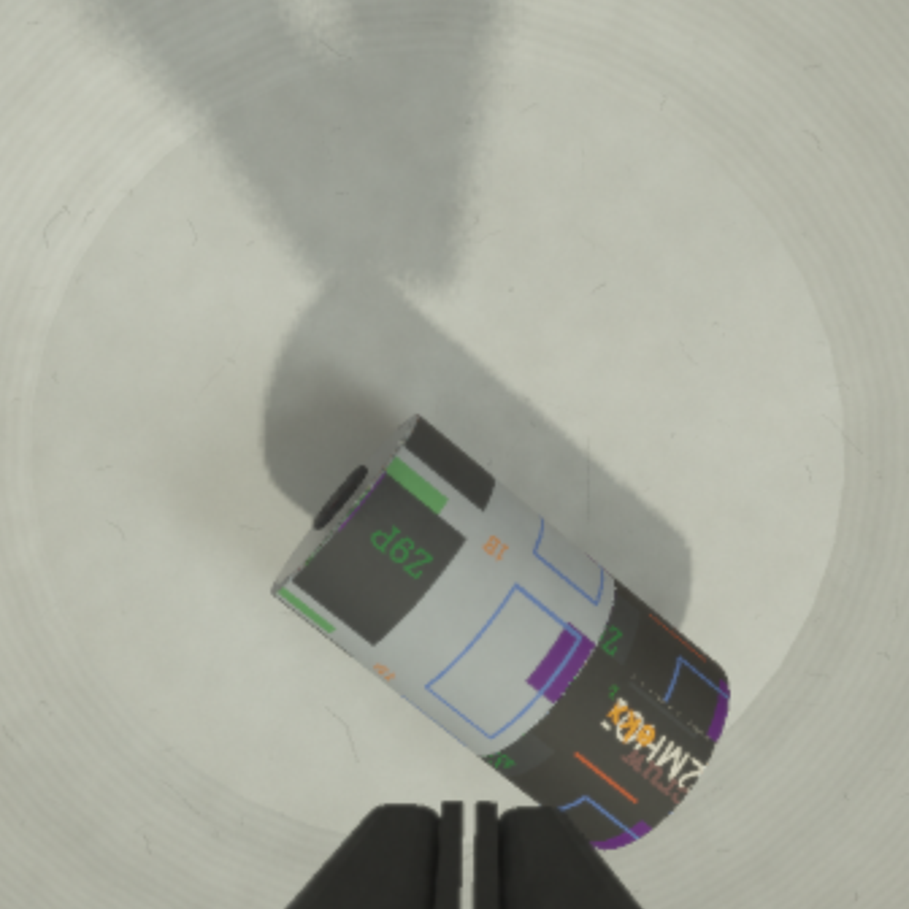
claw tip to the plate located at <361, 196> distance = 9.5 centimeters
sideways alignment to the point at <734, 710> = right: 4.3 centimeters
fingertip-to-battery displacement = right: 0.5 centimeters, then up: 0.8 centimeters, then forward: 3.5 centimeters
